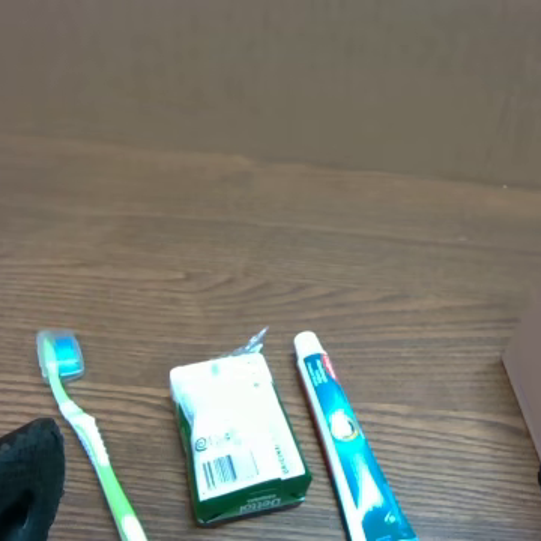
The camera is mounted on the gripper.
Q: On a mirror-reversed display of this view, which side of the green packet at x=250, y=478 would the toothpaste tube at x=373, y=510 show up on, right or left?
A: left
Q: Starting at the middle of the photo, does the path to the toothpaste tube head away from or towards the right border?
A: towards
